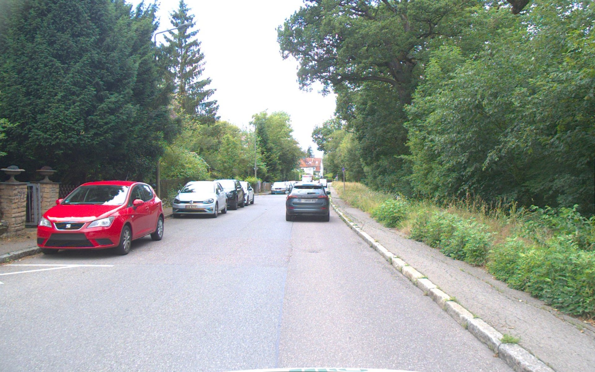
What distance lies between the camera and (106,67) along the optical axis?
13.7 metres

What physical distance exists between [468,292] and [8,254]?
313 inches

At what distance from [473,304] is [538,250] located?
143 centimetres

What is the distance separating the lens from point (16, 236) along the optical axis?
38.4 feet

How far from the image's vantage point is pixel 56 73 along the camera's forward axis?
12.8 meters

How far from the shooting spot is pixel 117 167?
734 inches

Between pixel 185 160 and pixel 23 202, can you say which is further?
pixel 185 160

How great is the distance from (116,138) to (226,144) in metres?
37.0

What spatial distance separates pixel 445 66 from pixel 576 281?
17.5m

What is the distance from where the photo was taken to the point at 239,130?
60797 mm

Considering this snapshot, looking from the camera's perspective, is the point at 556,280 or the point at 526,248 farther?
the point at 526,248

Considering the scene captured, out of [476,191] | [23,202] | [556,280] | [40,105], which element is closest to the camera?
[556,280]

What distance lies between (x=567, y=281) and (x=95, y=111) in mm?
12412

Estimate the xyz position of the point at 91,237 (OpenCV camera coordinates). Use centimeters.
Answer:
(-395, 98, 940)

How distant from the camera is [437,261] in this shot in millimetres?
9003

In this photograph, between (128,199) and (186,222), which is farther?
(186,222)

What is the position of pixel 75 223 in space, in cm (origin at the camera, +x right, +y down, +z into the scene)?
(-423, 73, 934)

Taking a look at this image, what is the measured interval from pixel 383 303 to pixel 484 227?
4.39 meters

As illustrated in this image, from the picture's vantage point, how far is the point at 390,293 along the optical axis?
22.7 feet

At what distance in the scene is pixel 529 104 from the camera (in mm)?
10136

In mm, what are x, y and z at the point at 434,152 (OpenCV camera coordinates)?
(5788, -1266, 21880)

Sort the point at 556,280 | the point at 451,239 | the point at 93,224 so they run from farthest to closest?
the point at 451,239
the point at 93,224
the point at 556,280

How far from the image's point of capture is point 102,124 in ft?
45.7
